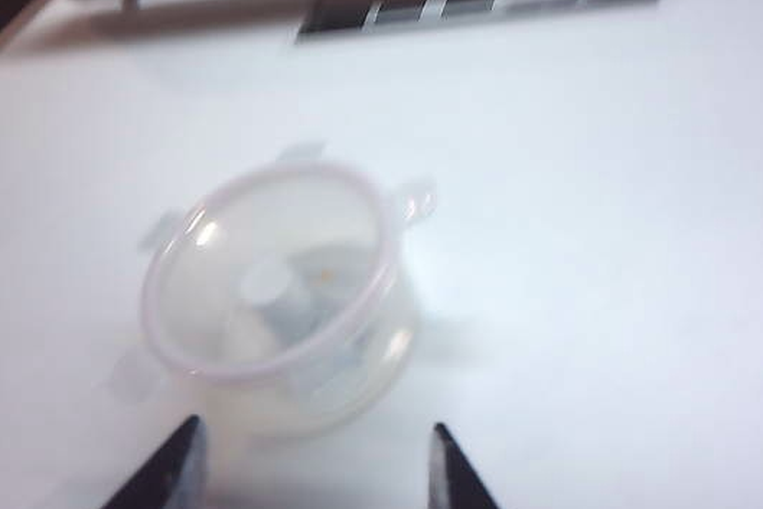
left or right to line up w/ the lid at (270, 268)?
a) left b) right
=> a
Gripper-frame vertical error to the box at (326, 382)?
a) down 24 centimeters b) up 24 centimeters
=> a
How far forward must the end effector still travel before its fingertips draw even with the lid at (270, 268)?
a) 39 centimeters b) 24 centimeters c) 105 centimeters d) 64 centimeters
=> b
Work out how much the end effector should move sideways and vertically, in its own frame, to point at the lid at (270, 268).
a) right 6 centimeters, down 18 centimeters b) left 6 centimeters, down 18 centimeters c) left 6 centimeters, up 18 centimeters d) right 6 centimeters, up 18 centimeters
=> b
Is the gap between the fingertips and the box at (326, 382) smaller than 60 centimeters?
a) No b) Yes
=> b
